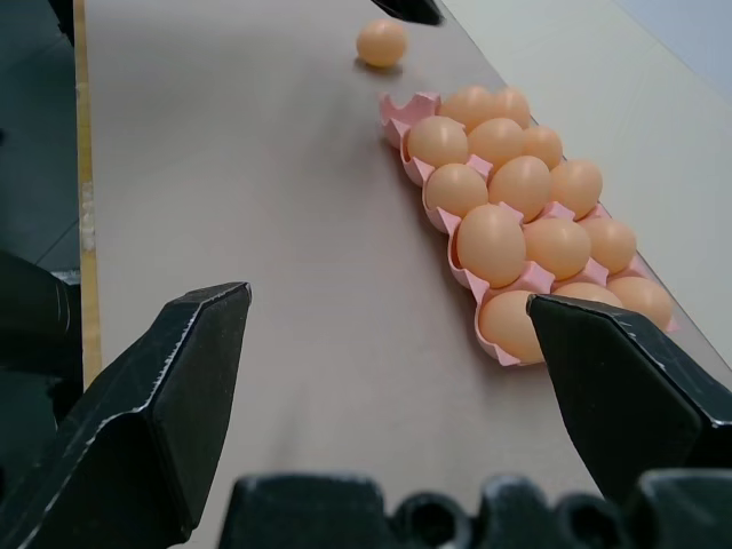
Input: how far behind the point at (112, 154), depth-wise, is the point at (408, 134)? No need to be exact. Use a full sentence.
Output: Compared with the point at (112, 154), the point at (408, 134) is farther from the lens by 4 cm.
Input: I want to know how far the point at (694, 493) is from the camera. No need to be exact. Use a full sentence.
Output: The camera sees the point at (694, 493) at a depth of 5 cm.
Input: closer one? the point at (569, 361) / the point at (187, 496)
Use a full sentence.
Output: Comparing the point at (569, 361) and the point at (187, 496), the smaller distance from the camera belongs to the point at (187, 496).
Input: Let me know the depth of the point at (604, 468). No need to be exact. Use a full sentence.
Output: In camera coordinates, the point at (604, 468) has a depth of 8 cm.
Input: For this image, determine the depth of the point at (398, 178). No need to be exact. Use a full sentence.
Output: As far as I can tell, the point at (398, 178) is 34 cm from the camera.
Input: How far is it from the point at (604, 468) over to the point at (569, 361)? No need to be exact. Use a full sentence.
Output: The Euclidean distance from the point at (604, 468) to the point at (569, 361) measures 2 cm.
